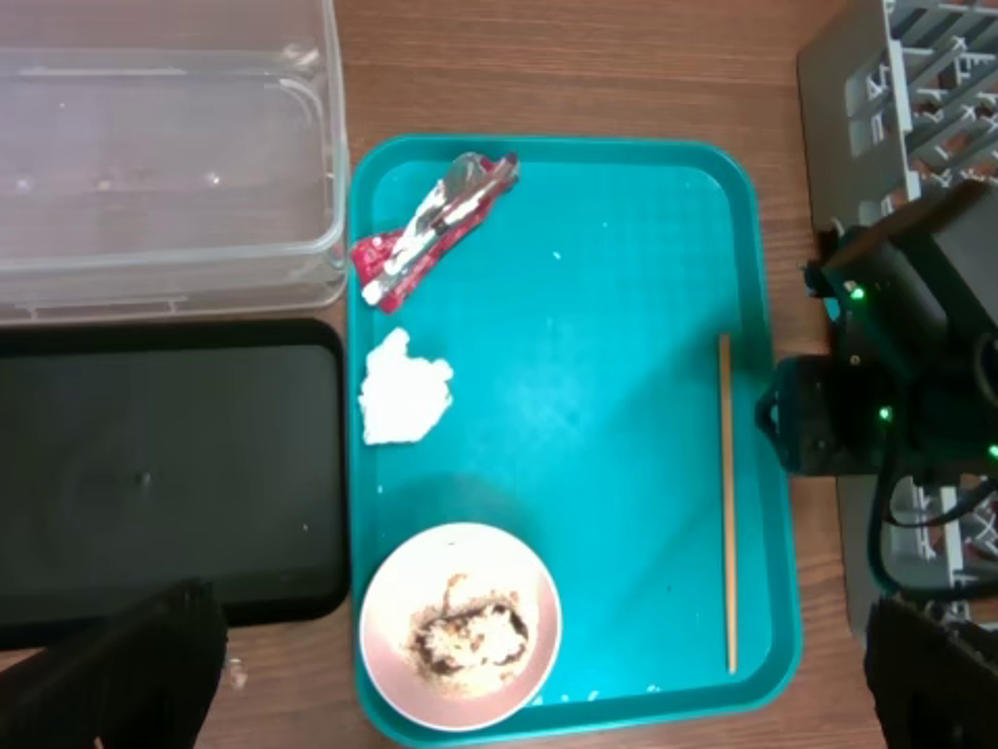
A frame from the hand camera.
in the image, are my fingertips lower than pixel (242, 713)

No.

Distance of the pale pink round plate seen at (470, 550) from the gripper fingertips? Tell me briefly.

Approximately 351mm.

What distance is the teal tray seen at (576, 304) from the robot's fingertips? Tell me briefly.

Close to 411mm.

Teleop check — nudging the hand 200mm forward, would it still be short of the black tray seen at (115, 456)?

Yes.

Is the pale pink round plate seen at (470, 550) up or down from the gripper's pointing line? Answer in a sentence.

It's down in the gripper's frame.

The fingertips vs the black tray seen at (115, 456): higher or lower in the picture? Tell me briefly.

In the picture, the fingertips appear lower than the black tray seen at (115, 456).

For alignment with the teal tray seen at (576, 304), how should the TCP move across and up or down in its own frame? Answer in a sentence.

Aligning the claw with the teal tray seen at (576, 304) in the end effector's frame takes 20mm to the right and 99mm down.

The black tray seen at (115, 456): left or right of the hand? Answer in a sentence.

That's left.

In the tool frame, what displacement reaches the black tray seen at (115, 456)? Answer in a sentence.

You'd move 279mm to the left, 164mm down and 293mm forward.

